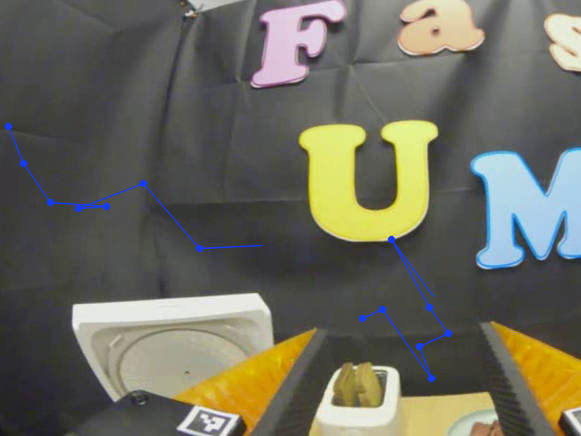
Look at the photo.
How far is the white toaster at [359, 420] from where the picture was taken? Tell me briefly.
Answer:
18.3 in or so.
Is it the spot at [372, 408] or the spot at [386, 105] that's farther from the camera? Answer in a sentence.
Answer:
I'd go with the spot at [386, 105].
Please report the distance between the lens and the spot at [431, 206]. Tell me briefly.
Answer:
Somewhere near 30.5 in.
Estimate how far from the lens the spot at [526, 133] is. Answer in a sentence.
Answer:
It's roughly 26.6 in from the lens.
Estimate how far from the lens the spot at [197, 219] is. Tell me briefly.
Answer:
About 39.2 in.
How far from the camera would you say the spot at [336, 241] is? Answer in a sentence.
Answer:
The depth is 33.8 in.
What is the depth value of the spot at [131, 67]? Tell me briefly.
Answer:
37.0 in, roughly.
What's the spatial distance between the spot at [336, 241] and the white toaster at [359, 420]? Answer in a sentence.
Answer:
My estimate is 19.8 in.
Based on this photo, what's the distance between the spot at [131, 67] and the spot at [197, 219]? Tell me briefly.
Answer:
Close to 23.5 in.
